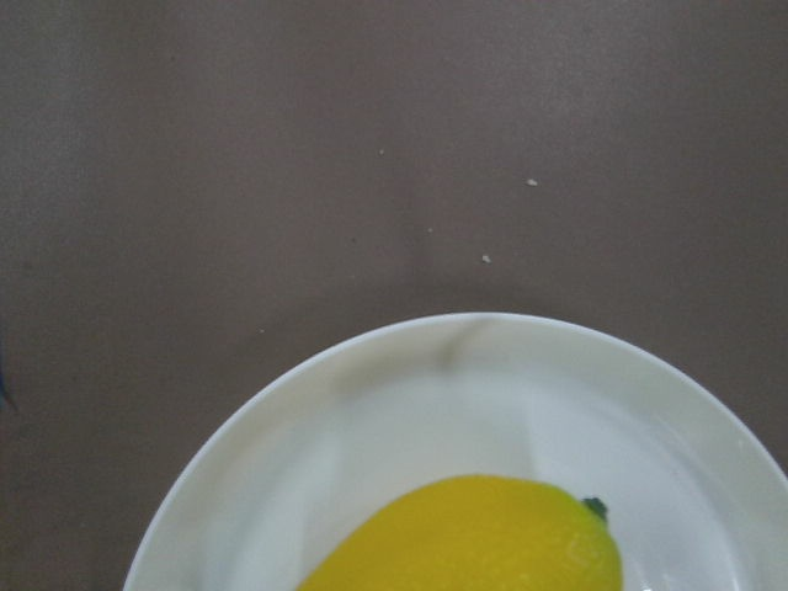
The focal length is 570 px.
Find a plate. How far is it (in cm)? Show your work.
Position in the image: (414, 403)
Endpoints: (200, 451), (765, 451)
Apparent size = 765 - 200 = 565 px
Physical size ≈ 14.8 cm
Distance from the camera = focal length × physical size / apparent size = 570 × 14.8 / 565 = 14.9 cm
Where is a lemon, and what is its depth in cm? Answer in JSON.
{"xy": [463, 532], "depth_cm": 15.1}
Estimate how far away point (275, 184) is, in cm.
17.2
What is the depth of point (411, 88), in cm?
17.7
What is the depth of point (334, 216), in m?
0.17
